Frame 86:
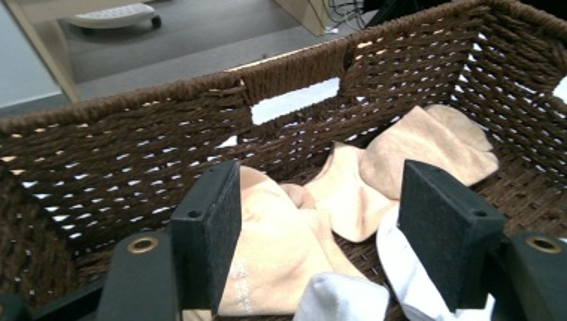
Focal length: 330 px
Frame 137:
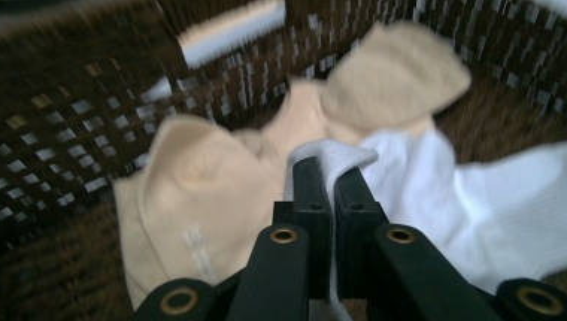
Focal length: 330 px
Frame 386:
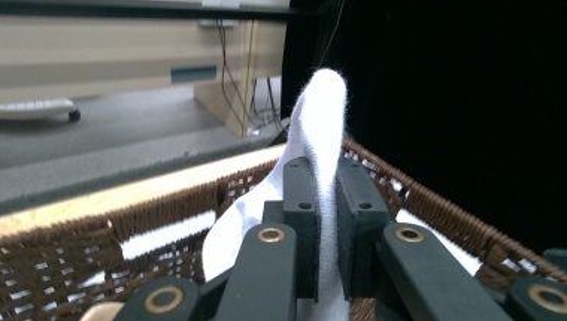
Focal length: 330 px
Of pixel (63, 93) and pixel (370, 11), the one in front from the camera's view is pixel (63, 93).
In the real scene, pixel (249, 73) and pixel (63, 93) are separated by 79.2 cm, point to point.
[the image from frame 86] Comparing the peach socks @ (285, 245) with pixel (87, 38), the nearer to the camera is the peach socks @ (285, 245).
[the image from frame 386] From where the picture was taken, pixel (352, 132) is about 166.3 cm away.
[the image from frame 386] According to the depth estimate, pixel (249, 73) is 162.5 cm from the camera.
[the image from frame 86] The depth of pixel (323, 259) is 22.3 cm.
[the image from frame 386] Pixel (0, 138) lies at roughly 148.0 cm from the camera.
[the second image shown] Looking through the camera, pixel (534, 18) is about 22.7 cm away.
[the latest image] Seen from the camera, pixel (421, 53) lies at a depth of 124.8 cm.
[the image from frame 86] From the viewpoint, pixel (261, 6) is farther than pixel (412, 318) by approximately 168.8 cm.
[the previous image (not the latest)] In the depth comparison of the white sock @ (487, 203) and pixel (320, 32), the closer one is the white sock @ (487, 203).
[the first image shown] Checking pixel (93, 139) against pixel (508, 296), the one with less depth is pixel (508, 296).
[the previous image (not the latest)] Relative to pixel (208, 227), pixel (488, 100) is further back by 7.8 cm.
